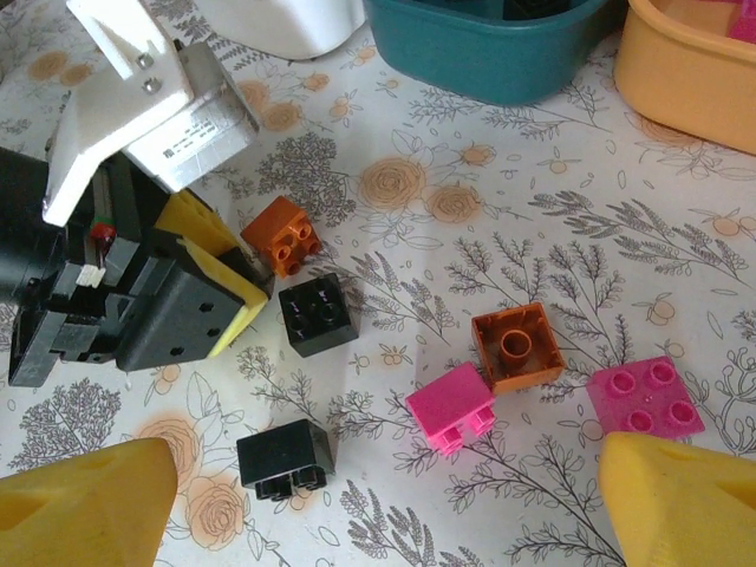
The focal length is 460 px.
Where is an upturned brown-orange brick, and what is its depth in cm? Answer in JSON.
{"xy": [519, 347], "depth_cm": 20.6}
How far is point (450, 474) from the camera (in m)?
0.200
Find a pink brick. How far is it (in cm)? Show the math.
Position in the image: (450, 408)
Edges: (422, 429), (489, 389)
Apparent size = √((489 - 422)² + (429 - 389)²) = 78 px
Physical size ≈ 3.1 cm
Depth = focal length × physical size / apparent size = 460 × 3.1 / 78 = 18.3 cm
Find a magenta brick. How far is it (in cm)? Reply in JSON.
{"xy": [646, 397], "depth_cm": 18.3}
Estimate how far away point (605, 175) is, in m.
0.259
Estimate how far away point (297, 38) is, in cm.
32.3
